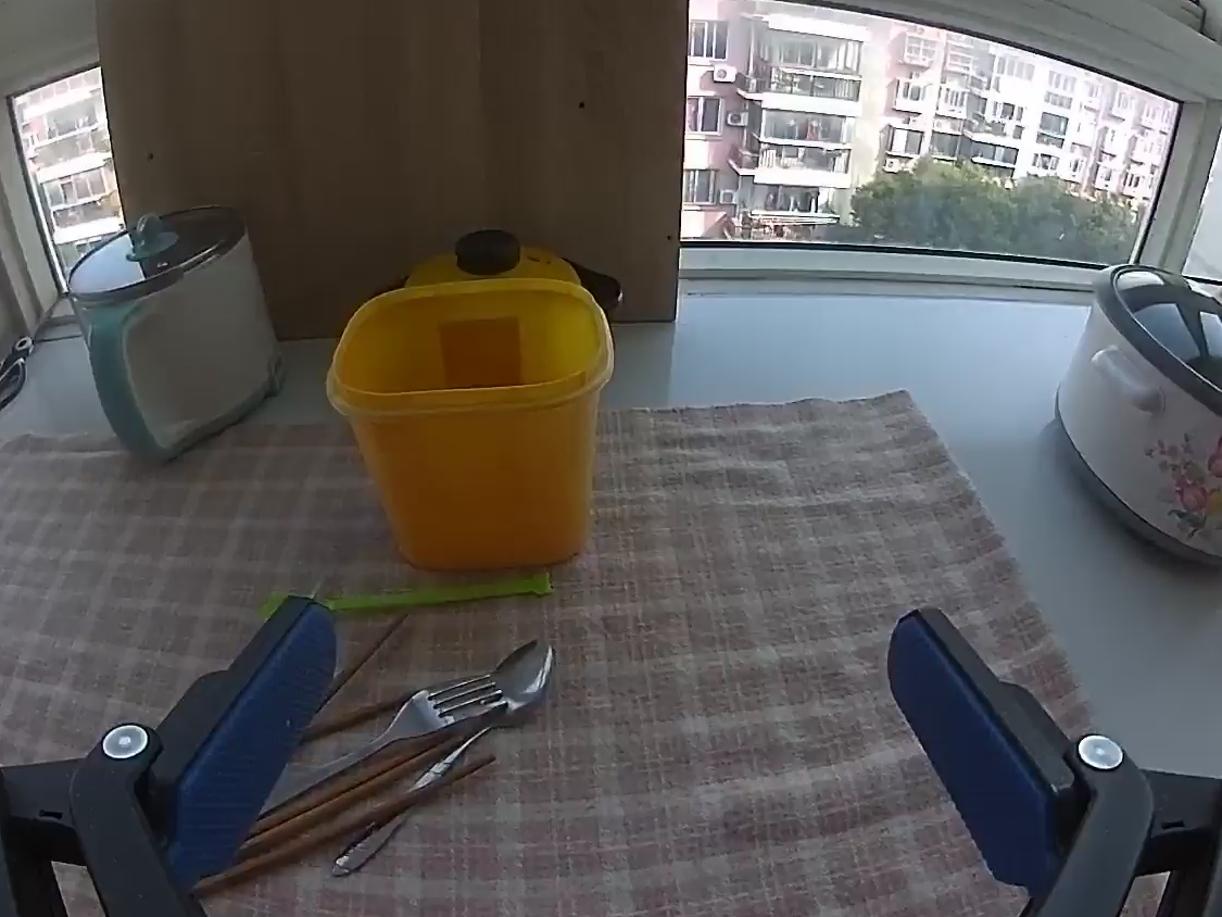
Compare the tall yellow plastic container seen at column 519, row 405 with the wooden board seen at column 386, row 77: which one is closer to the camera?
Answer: The tall yellow plastic container.
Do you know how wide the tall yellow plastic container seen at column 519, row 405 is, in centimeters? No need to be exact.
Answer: About 12 cm.
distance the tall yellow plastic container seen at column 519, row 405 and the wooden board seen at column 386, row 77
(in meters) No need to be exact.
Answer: Looks like 0.37 m.
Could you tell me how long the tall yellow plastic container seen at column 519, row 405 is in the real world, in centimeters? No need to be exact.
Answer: Looks like 17 cm.
